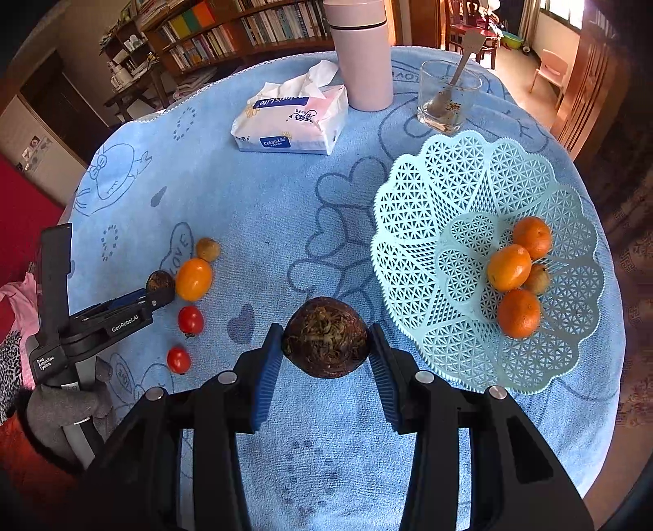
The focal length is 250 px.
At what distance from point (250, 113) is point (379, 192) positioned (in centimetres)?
19.8

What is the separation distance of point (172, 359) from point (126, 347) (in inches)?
4.66

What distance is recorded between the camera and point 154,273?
0.232 metres

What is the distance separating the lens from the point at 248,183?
0.892 ft

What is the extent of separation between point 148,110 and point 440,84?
3203 mm

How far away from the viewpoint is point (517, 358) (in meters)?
0.140

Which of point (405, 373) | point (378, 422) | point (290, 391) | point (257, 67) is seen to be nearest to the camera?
point (405, 373)

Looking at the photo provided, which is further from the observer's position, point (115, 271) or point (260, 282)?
point (115, 271)

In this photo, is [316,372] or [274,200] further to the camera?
[274,200]

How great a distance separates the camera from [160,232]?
0.925 ft

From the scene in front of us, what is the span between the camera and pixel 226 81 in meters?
0.342

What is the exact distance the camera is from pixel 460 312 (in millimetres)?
183

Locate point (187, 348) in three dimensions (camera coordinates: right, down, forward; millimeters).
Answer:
(-141, 83, 224)

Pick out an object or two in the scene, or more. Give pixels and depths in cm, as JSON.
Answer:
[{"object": "pink flask", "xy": [363, 57], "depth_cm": 20.4}, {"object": "tissue pack", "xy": [290, 121], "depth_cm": 23.3}, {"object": "pale blue lattice basket", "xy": [408, 212], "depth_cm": 19.7}, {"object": "spoon", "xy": [447, 96], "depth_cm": 19.6}]

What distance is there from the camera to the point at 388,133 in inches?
9.96

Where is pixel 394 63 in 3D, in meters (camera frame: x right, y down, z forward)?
(0.112, -0.325, 0.291)

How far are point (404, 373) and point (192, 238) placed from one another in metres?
0.270

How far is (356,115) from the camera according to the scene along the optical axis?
0.282m
